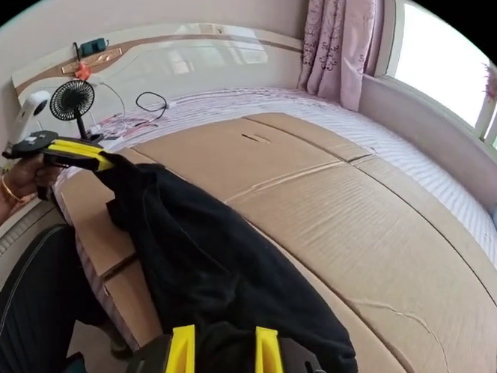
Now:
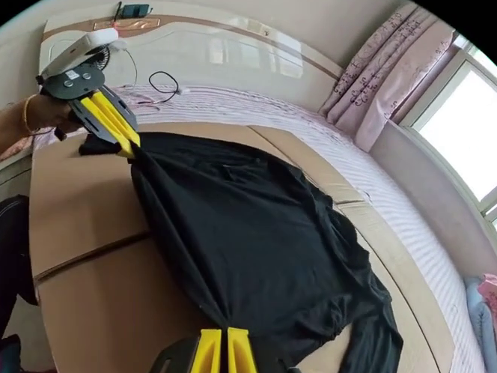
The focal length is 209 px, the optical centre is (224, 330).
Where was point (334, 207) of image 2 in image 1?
[348, 165]
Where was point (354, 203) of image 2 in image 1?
[363, 158]
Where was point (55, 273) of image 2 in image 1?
[118, 272]
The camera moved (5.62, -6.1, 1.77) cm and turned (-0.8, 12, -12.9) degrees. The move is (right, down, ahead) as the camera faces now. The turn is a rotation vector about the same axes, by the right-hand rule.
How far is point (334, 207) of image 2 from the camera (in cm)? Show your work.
Same point in image 1: (348, 165)
Lens distortion: too large to triangulate
Depth by eye: about 56.3 cm
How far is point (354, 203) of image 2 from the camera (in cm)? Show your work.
Same point in image 1: (363, 158)
Lens distortion: too large to triangulate
Depth by eye: about 62.7 cm
